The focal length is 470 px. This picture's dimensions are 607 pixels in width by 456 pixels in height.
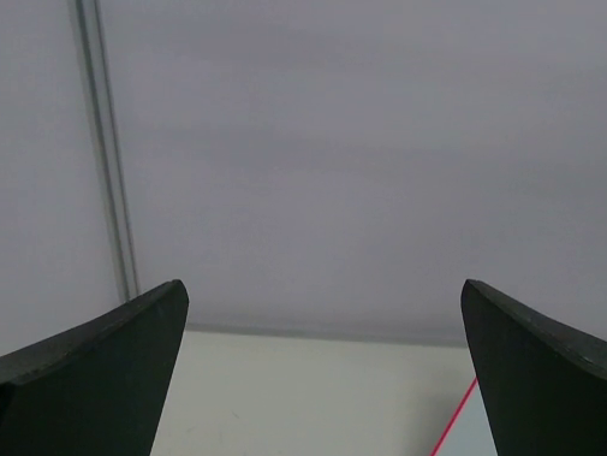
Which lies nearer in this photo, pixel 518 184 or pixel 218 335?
pixel 518 184

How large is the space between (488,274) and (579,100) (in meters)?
0.341

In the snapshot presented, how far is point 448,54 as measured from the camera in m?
0.652

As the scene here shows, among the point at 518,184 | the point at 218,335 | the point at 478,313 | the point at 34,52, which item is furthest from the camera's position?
the point at 218,335

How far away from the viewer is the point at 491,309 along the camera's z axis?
0.395ft

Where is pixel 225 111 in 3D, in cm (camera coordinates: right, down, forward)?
(-11.6, -17.4, 71.4)

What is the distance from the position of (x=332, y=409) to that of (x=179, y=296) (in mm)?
717

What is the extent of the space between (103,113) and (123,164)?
92 millimetres

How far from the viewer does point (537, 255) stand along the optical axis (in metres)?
0.839

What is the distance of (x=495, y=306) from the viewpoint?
117 millimetres

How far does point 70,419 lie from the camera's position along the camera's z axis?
0.278ft

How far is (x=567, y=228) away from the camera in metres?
0.805

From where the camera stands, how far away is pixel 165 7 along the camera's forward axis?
0.636 meters

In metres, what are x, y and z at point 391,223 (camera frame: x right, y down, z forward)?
(0.152, -0.008, 0.811)

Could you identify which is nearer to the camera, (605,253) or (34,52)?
(34,52)

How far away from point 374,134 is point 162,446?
0.577 metres

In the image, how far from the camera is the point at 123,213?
807mm

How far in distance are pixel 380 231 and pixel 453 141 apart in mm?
198

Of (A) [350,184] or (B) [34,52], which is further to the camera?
(A) [350,184]

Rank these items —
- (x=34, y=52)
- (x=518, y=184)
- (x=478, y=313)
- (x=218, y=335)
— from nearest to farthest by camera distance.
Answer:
(x=478, y=313) → (x=34, y=52) → (x=518, y=184) → (x=218, y=335)

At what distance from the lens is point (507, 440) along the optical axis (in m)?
0.109

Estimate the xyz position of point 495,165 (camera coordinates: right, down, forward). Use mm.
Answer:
(311, -101, 745)

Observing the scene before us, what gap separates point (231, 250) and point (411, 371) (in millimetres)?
403
